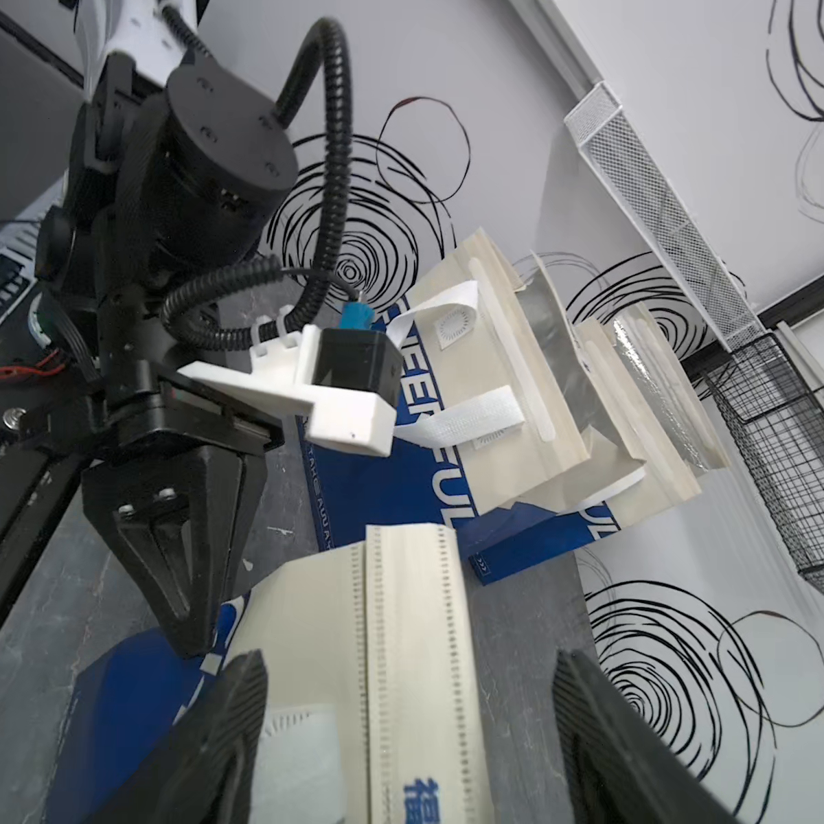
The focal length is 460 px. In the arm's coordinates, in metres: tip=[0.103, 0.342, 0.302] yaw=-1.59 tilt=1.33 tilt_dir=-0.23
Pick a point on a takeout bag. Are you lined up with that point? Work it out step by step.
Takeout bag: pixel (393, 643)
Going straight down, the gripper lands at: (64, 812)
Offset right in the picture ≈ 0.023 m
Offset up in the picture ≈ 0.020 m
Picture right, in the arm's axes = (cos(yaw), sin(yaw)) = (cos(-1.59), sin(-1.59)) = (-0.019, -1.000)
Picture up, in the arm's axes = (-sin(yaw), cos(yaw)) = (1.000, -0.019)
Move = offset right × picture right + offset up × picture up = 0.023 × (-0.019, -1.000) + 0.020 × (1.000, -0.019) = (0.020, -0.023) m
New position = tip + move = (0.103, 0.342) + (0.020, -0.023) = (0.123, 0.319) m
Distance to move = √(0.020² + (-0.023)²) = 0.030 m
Lined up (within 0.02 m)? 0.030 ≥ 0.02, so no
